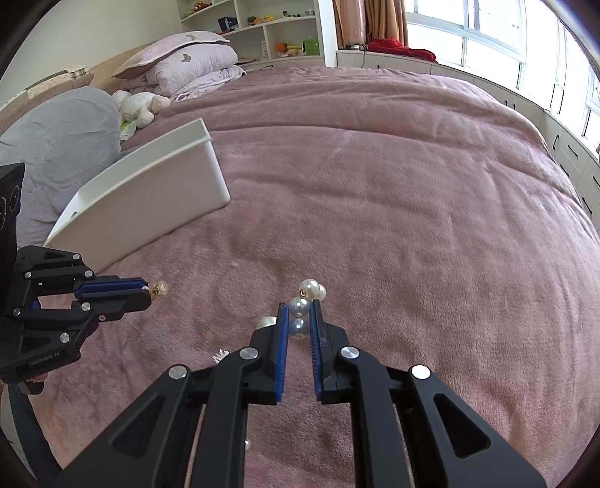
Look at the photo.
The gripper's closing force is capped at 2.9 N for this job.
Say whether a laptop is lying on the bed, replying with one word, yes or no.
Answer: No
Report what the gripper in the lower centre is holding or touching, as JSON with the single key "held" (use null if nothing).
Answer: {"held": "pearl-like beads"}
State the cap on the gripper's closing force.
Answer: 2.9 N
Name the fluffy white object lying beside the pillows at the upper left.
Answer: a stuffed toy animal
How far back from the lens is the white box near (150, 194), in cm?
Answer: ~22.3 cm.
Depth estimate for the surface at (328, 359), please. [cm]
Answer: ~7.8 cm.
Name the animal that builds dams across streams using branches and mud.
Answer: the beaver
